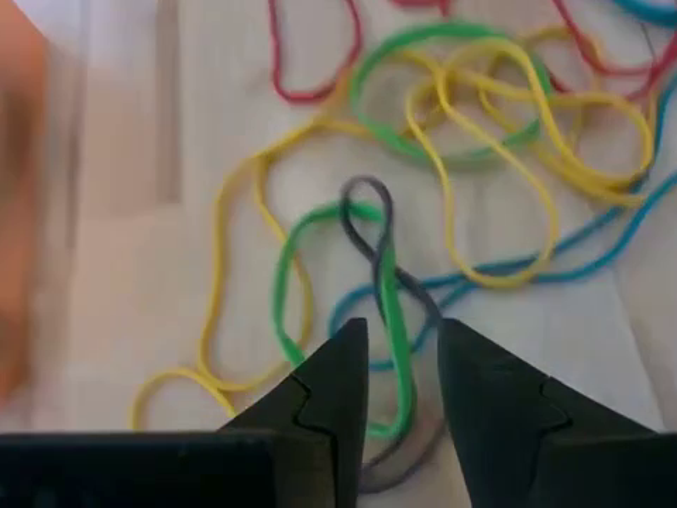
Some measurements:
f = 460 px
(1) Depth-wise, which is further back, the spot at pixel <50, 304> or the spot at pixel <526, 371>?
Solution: I'd go with the spot at pixel <50, 304>.
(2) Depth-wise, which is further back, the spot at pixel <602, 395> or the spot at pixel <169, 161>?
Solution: I'd go with the spot at pixel <169, 161>.
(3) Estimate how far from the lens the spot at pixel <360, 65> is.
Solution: That's 16.3 cm.
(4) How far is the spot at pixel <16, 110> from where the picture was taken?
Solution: 18.2 cm or so.
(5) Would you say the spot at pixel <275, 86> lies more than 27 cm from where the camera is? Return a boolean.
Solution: false
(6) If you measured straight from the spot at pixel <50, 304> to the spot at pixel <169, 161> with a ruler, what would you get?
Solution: I get 6.5 cm.
